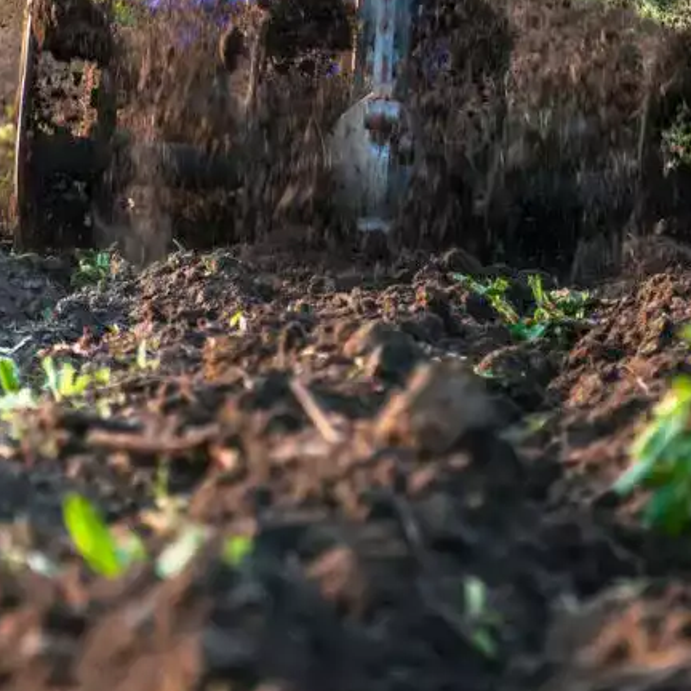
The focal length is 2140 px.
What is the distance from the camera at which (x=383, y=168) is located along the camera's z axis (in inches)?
174

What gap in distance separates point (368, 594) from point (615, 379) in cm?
128

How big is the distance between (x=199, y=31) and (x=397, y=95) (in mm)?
506

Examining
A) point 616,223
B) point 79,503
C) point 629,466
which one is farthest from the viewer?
point 616,223

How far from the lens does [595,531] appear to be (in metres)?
2.62

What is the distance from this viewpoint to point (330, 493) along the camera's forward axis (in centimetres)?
262

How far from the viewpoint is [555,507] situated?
9.05 ft

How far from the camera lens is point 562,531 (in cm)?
261

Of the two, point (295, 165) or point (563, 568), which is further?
point (295, 165)

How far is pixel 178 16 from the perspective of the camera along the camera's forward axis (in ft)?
15.2

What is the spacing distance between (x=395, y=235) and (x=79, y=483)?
1710 mm

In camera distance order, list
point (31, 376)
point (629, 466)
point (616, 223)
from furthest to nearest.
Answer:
point (616, 223), point (31, 376), point (629, 466)

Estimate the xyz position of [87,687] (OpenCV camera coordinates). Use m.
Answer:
(-0.24, 0.32, 2.05)

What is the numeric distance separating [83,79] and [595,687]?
2.88 m

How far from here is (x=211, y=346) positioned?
3626 mm

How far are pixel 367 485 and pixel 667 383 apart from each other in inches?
31.0

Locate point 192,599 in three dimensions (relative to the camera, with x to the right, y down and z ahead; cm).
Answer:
(-15, 25, 215)

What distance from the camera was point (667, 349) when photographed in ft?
11.6

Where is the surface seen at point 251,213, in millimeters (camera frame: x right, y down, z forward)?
(-200, -283, 4594)

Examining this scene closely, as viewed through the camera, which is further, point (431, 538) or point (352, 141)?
point (352, 141)

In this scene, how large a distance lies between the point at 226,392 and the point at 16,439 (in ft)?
1.02

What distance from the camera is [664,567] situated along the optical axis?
8.48ft

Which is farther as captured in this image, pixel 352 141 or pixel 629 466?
pixel 352 141
